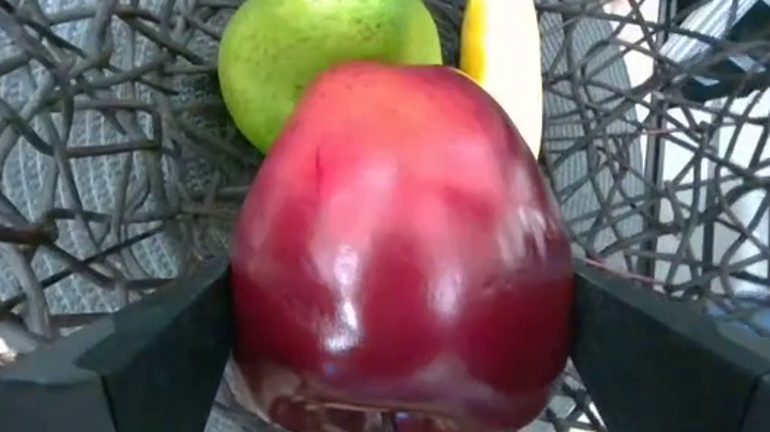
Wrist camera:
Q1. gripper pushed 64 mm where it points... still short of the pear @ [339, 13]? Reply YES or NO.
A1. NO

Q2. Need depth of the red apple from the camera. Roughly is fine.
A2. Approximately 87 mm.

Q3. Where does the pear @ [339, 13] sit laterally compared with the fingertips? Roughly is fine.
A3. Around 14 mm left.

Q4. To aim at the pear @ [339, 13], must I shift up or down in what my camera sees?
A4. Looks like up.

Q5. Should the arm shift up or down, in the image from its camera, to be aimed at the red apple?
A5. Up.

